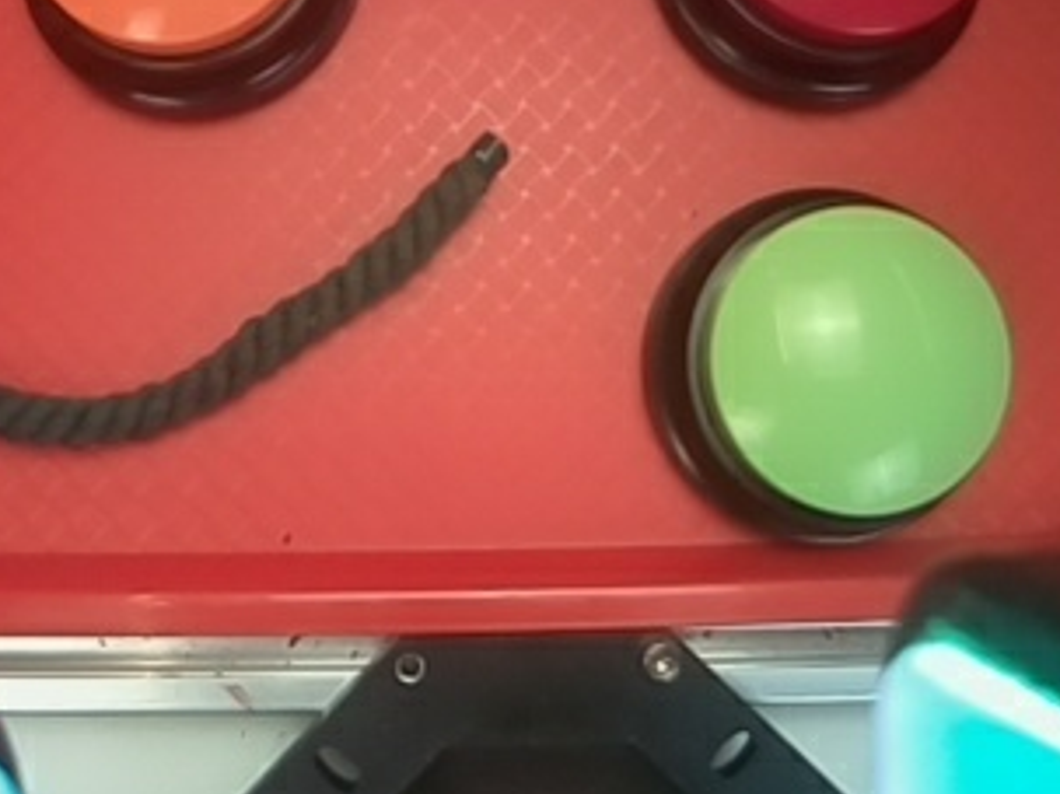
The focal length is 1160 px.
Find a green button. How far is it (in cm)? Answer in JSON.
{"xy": [848, 348], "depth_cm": 26.0}
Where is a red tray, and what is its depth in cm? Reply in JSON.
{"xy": [460, 470], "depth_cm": 28.8}
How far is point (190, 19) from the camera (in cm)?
26.6
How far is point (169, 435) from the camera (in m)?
0.29
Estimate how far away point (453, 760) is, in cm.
26.0
